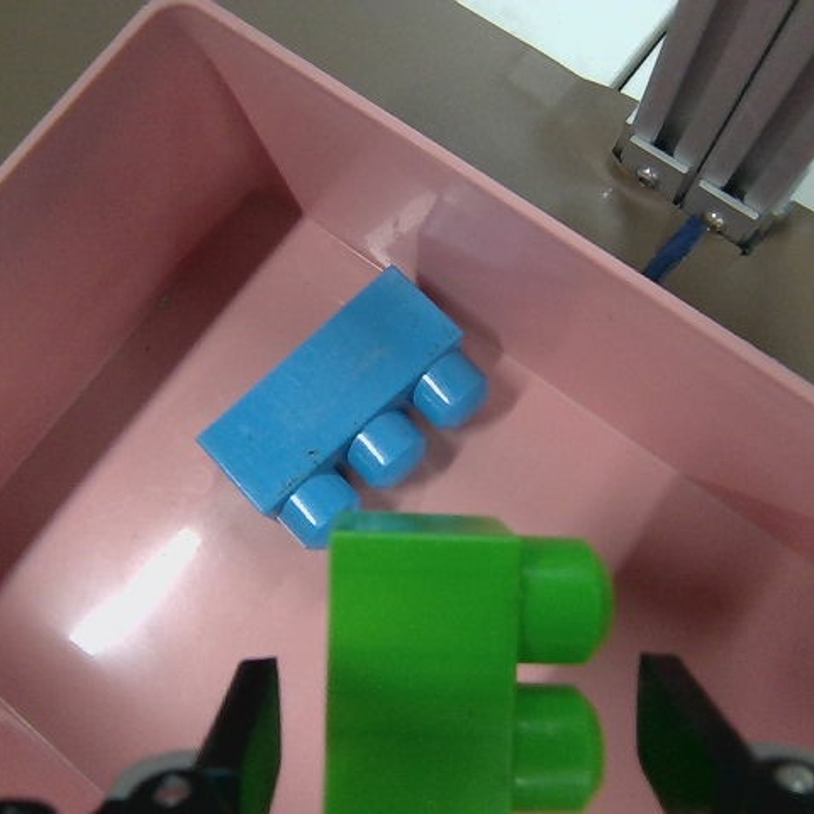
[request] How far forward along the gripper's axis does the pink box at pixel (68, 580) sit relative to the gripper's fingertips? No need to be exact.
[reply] About 0.14 meters.
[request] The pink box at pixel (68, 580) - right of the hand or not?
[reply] No
